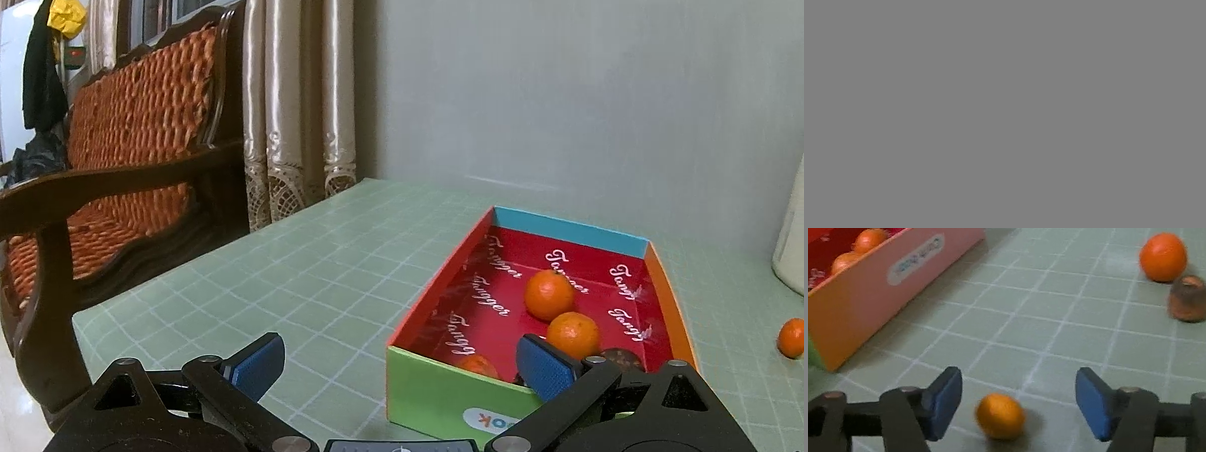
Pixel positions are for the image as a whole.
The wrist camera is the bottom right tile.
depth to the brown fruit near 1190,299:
19.2 centimeters
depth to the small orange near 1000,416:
14.0 centimeters
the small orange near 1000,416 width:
2.2 centimeters
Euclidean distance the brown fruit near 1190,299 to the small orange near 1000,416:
13.3 centimeters
